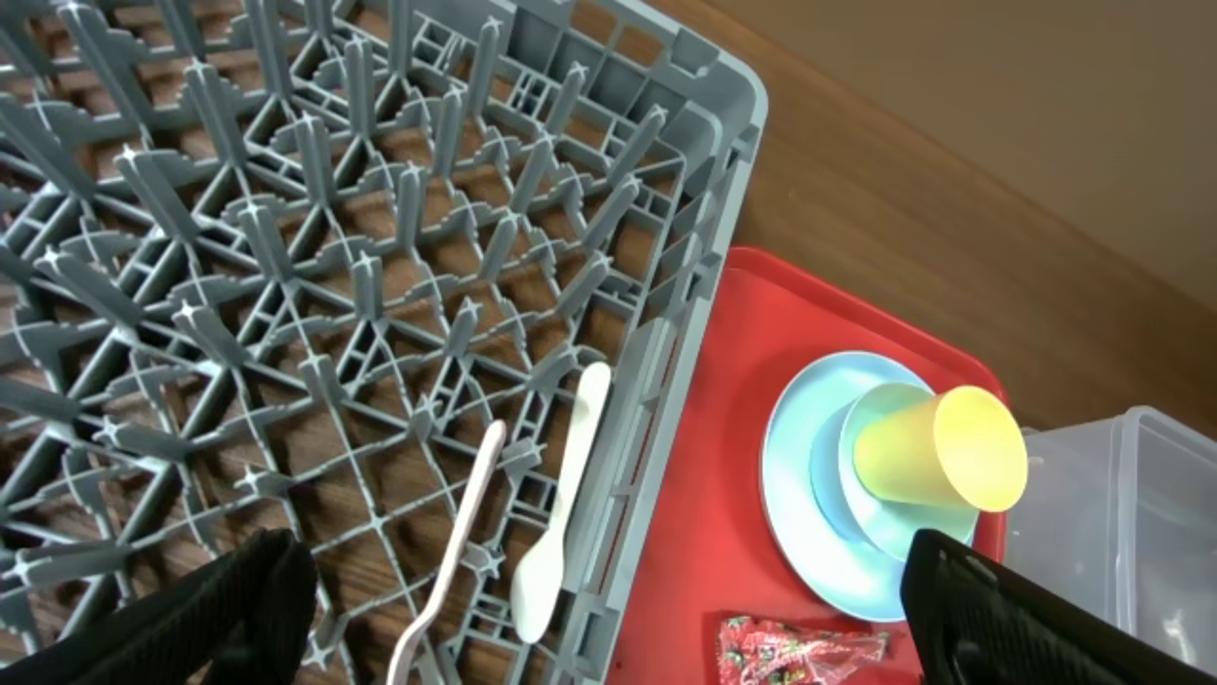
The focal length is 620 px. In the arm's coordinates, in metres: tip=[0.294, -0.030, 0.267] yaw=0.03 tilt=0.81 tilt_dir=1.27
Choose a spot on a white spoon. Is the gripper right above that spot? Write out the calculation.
White spoon: pixel (567, 505)
Where the gripper would land: (447, 540)
Offset right in the picture ≈ 0.064 m
Offset up in the picture ≈ 0.020 m
Picture right, in the arm's axes = (cos(yaw), sin(yaw)) = (cos(0.03), sin(0.03)) = (1.000, 0.030)
Picture up, in the arm's axes = (-sin(yaw), cos(yaw)) = (-0.030, 1.000)
Move = offset right × picture right + offset up × picture up = 0.064 × (1.000, 0.030) + 0.020 × (-0.030, 1.000) = (0.063, 0.022) m
Goal = tip + move = (0.294, -0.030) + (0.063, 0.022) = (0.357, -0.008) m
Length of the move = √(0.063² + 0.022²) = 0.067 m
Lined up (within 0.02 m)? 0.067 ≥ 0.02, so no
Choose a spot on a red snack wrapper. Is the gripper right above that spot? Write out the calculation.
Red snack wrapper: pixel (790, 653)
Where the gripper would land: (447, 540)
Offset right in the picture ≈ 0.219 m
Offset up in the picture ≈ -0.067 m
Picture right, in the arm's axes = (cos(yaw), sin(yaw)) = (cos(0.03), sin(0.03)) = (1.000, 0.030)
Picture up, in the arm's axes = (-sin(yaw), cos(yaw)) = (-0.030, 1.000)
Move = offset right × picture right + offset up × picture up = 0.219 × (1.000, 0.030) + (-0.067) × (-0.030, 1.000) = (0.221, -0.060) m
Goal = tip + move = (0.294, -0.030) + (0.221, -0.060) = (0.515, -0.090) m
Length of the move = √(0.221² + (-0.060)²) = 0.229 m
Lined up (within 0.02 m)? 0.229 ≥ 0.02, so no
